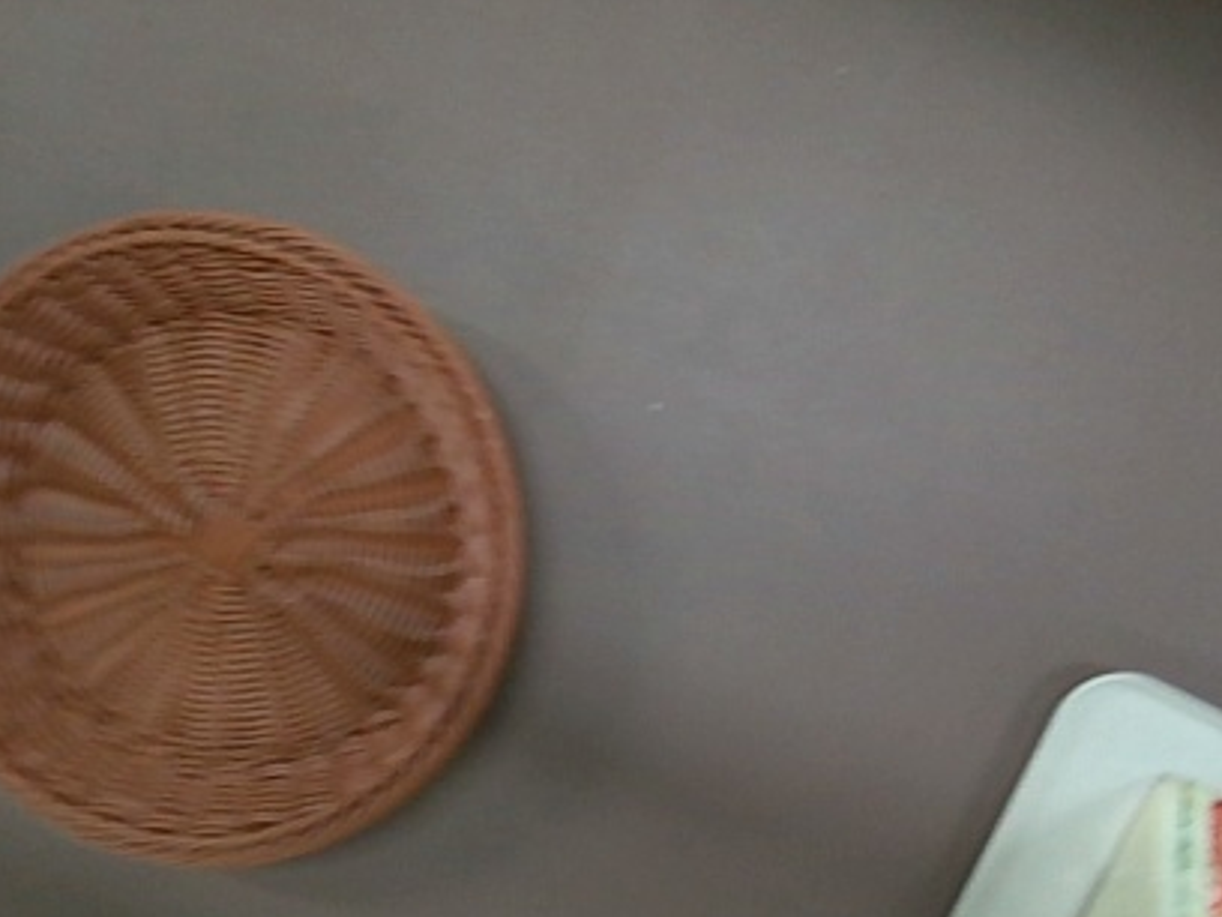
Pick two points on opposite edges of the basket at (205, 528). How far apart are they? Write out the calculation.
Real size ~ 29.0 cm
Edges: (203, 217), (203, 864)
Apparent size = 864 - 217 = 647 px
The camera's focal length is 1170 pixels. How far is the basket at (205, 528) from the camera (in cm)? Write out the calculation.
Distance = focal length * real size / apparent size = 1170 * 29.0 / 647 = 52.4 cm
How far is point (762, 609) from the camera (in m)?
0.571
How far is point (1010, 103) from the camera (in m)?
0.553
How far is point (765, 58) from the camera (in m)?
0.553
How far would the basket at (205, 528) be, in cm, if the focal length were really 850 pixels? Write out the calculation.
Distance = focal length * real size / apparent size = 850 * 29.0 / 647 = 38.1 cm
